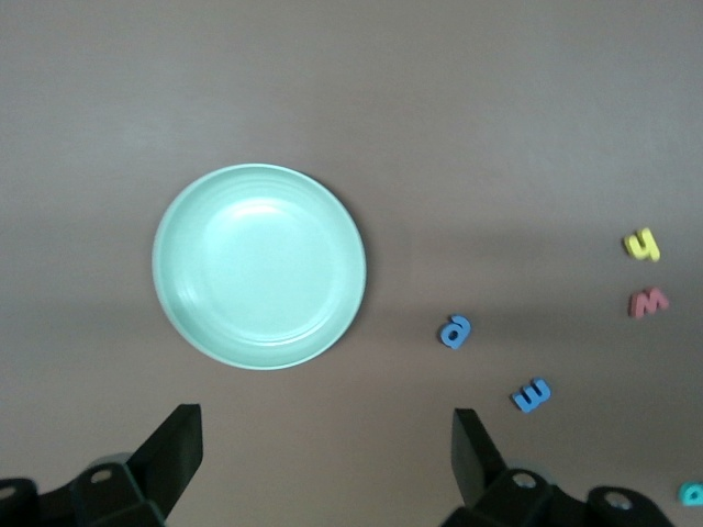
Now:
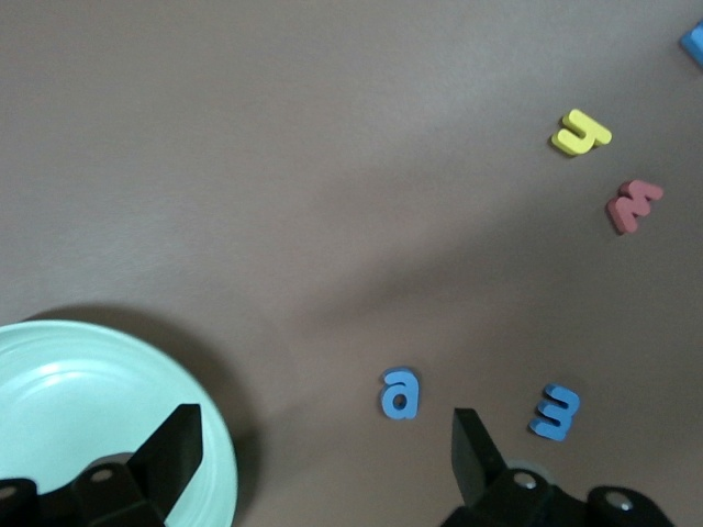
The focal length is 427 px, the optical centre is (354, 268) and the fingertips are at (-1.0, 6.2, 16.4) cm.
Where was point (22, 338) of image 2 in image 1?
[249, 177]
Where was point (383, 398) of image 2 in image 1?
[445, 327]
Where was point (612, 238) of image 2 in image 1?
[623, 316]
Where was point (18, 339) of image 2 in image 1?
[246, 177]
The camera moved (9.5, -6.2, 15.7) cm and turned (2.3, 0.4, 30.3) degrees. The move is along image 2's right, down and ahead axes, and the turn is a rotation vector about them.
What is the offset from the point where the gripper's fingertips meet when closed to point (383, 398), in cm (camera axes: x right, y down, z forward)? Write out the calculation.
In image 1: (445, 327)
Lens distortion: small
Corrected for the turn = (445, 327) rotated by (-2.3, -0.4, -30.3) degrees = (464, 290)
Disparity in y = 290 - 398 = -108 px
Pixels from centre = 290 - 268 = 22 px
Depth = (focal length * move down - pixels from centre * move ahead) / disparity = (427 * (-6.2) - 22 * 15.7) / (-108) = (-2647.4 - 345.4) / (-108) = -2992.8 / (-108) = 27.7 cm
Right of the camera = (x - centre x) * depth / focal length = (383 - 354) * 27.7 / 427 = 1.9 cm
Down from the camera = (y - centre y) * depth / focal length = (398 - 268) * 27.7 / 427 = 8.4 cm
Offset = (right, down, depth) - fingertips = (1.9, 8.4, 27.7) - (-1.0, 6.2, 16.4) = (2.9, 2.2, 11.3) cm
Between the fingers? no
